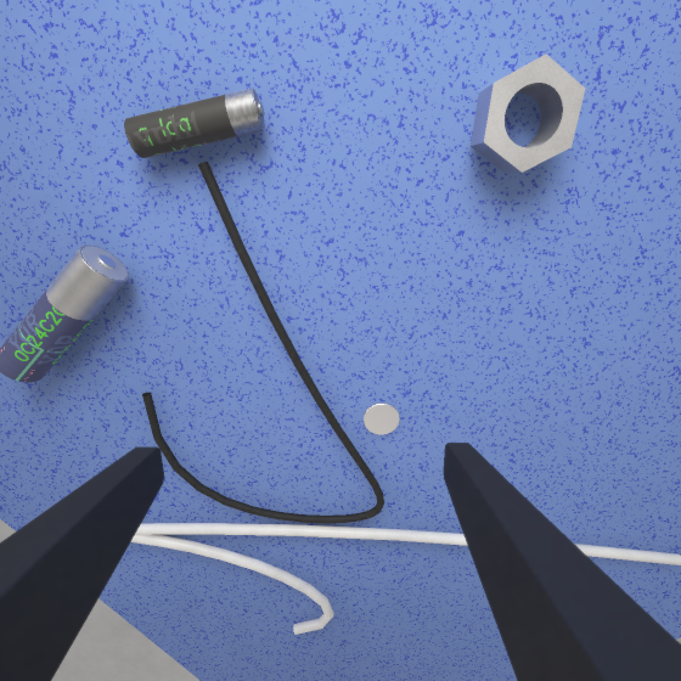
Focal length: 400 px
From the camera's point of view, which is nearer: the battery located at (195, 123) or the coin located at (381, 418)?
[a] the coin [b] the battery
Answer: b
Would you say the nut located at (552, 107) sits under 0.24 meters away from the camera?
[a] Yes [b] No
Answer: a
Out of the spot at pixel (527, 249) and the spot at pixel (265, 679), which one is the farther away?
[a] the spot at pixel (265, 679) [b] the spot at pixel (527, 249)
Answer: a
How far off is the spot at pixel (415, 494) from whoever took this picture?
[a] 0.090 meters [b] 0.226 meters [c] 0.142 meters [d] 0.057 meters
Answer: b
